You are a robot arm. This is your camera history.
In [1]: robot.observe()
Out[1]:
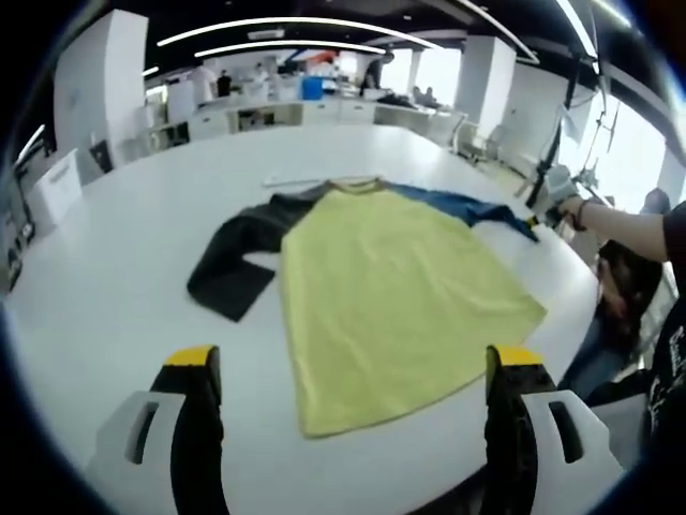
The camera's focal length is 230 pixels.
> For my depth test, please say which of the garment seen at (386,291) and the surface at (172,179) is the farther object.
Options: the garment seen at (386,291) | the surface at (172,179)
the surface at (172,179)
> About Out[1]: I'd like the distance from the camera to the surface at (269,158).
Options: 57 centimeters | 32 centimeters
57 centimeters
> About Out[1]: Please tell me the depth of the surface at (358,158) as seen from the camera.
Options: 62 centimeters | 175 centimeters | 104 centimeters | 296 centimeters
62 centimeters
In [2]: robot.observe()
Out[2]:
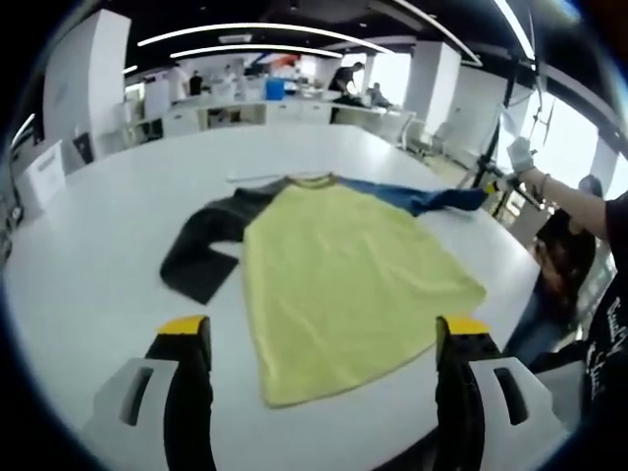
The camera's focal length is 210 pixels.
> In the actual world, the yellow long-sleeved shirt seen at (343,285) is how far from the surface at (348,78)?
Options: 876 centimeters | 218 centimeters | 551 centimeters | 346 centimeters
346 centimeters
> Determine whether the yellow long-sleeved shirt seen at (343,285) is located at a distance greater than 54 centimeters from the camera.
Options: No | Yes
No
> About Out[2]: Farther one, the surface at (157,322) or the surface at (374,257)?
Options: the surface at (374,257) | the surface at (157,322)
the surface at (374,257)
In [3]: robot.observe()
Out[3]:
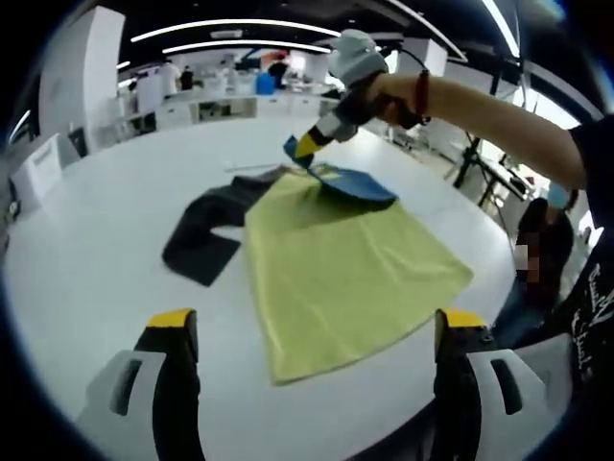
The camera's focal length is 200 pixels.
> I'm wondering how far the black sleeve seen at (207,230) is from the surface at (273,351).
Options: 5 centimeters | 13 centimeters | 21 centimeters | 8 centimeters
21 centimeters
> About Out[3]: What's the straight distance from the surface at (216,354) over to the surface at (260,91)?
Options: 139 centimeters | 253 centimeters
253 centimeters
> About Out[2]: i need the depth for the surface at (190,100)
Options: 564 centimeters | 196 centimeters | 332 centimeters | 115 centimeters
196 centimeters
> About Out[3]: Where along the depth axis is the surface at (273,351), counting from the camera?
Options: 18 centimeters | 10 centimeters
18 centimeters
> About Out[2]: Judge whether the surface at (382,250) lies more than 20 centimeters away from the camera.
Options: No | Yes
Yes
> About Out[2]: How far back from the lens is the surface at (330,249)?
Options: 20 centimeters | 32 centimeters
32 centimeters
